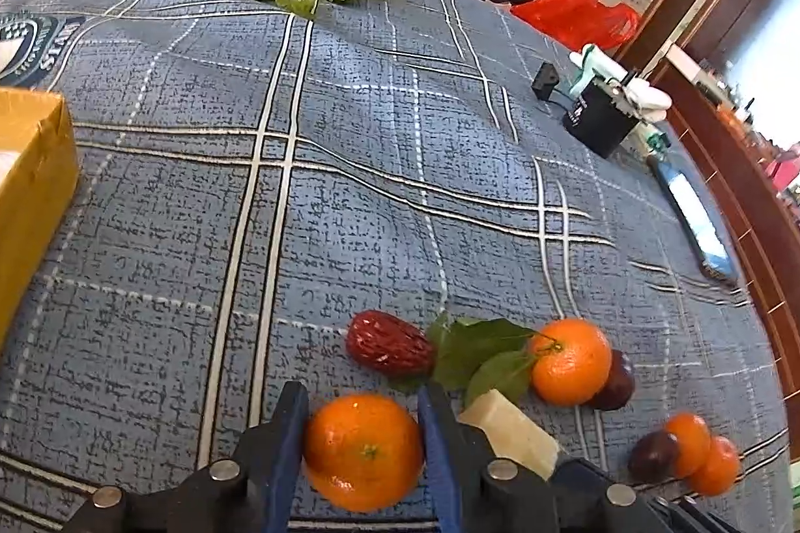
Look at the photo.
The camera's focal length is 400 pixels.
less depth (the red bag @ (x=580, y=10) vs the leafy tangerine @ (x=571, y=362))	leafy tangerine
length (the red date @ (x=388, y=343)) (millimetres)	33
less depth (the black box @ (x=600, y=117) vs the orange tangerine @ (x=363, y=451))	orange tangerine
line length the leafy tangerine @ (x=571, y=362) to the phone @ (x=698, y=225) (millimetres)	323
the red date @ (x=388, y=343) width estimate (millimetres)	20
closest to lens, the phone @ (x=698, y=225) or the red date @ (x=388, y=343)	red date
